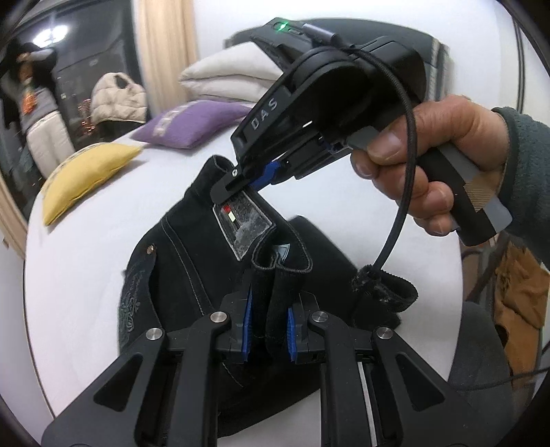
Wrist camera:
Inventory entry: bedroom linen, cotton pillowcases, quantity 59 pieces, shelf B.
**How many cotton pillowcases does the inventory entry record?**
The entry records 59 pieces.

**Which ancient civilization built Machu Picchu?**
Machu Picchu was built by the Inca.

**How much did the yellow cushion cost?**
Can't tell from the photo.

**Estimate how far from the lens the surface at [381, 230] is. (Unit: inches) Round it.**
Somewhere near 13 inches.

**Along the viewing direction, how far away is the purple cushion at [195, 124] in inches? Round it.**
It's about 26 inches away.

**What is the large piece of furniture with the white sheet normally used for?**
It is a bed, normally used for sleeping and resting.

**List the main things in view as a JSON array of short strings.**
["bed with white sheet", "yellow cushion", "purple cushion", "black garment", "black hand-held device", "hand", "curtain"]

